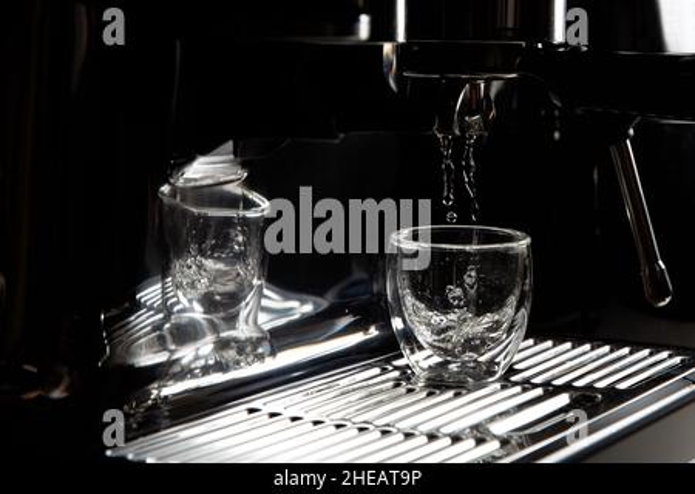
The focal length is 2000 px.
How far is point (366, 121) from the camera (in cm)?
90.0
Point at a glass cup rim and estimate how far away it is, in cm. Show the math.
Position in the image: (442, 246)
Edges: (391, 238), (530, 238)
Size in the image = 530 - 391 = 139 px
Real size ≈ 6.3 cm
Depth = focal length · real size / size in the image = 2000 · 6.3 / 139 = 90.6 cm
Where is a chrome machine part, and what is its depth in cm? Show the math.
Position in the image: (641, 226)
Edges: (618, 142), (661, 306)
Size in the image = √((661 - 618)² + (306 - 142)²) = 170 px
Real size ≈ 7.5 cm
Depth = focal length · real size / size in the image = 2000 · 7.5 / 170 = 88.2 cm
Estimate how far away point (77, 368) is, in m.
0.79
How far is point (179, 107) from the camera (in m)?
0.82
